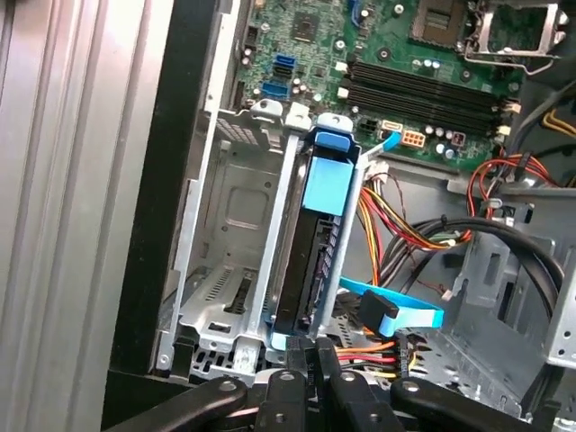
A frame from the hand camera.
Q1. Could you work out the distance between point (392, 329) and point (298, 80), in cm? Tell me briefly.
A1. The real-world distance between point (392, 329) and point (298, 80) is approximately 23.1 cm.

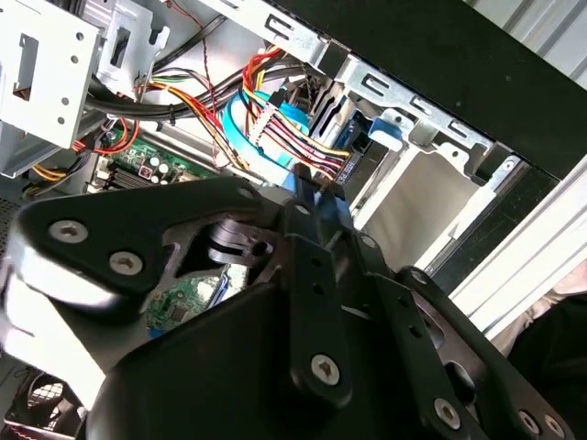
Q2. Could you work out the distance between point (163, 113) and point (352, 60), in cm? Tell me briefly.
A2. The real-world distance between point (163, 113) and point (352, 60) is approximately 16.7 cm.

